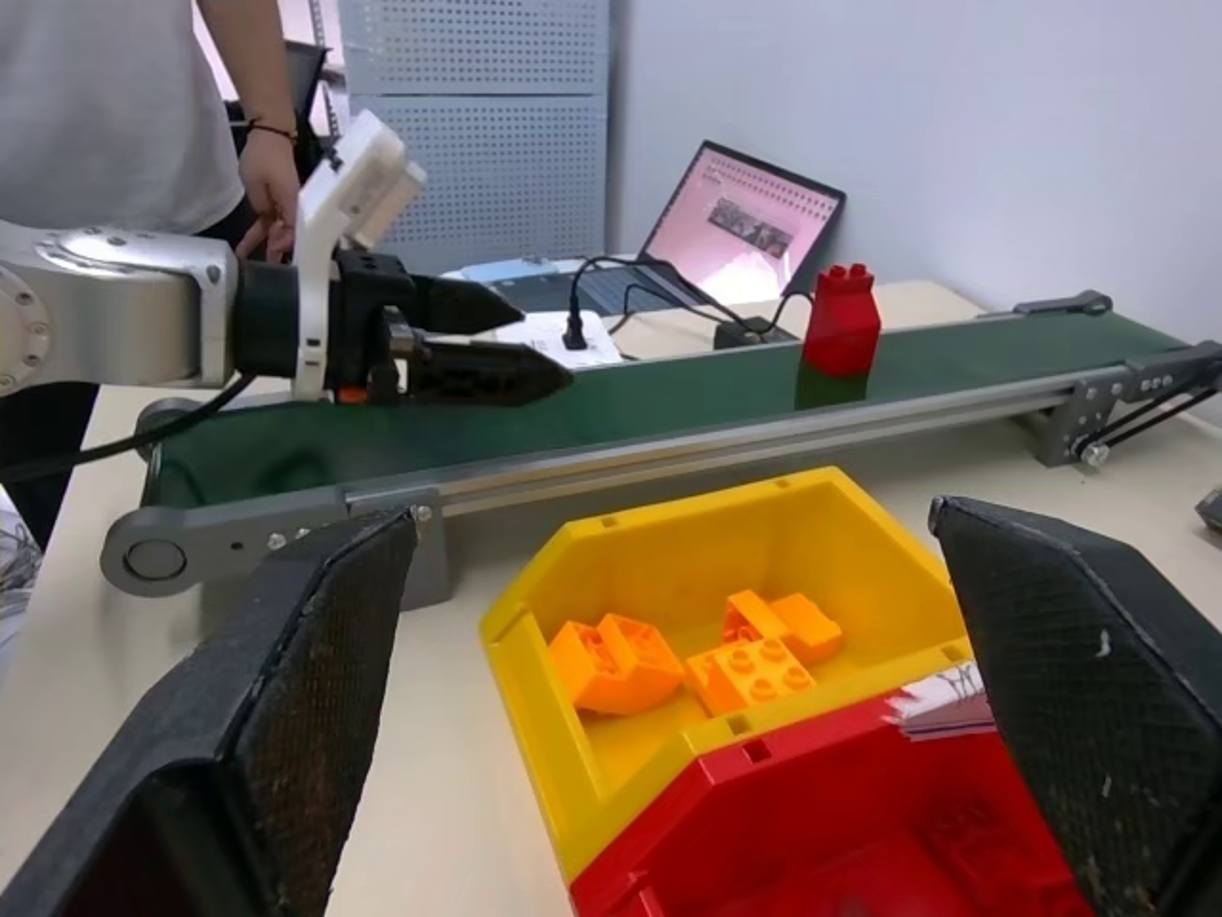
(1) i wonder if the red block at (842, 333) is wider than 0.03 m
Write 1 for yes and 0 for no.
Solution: 1
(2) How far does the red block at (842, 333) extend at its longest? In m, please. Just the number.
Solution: 0.067
